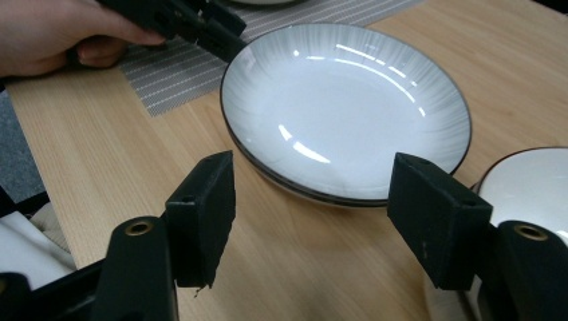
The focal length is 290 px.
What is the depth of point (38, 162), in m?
0.206
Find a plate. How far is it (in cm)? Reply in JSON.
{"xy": [338, 98], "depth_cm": 24.9}
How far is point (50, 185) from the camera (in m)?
0.196
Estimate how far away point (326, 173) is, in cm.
20.5
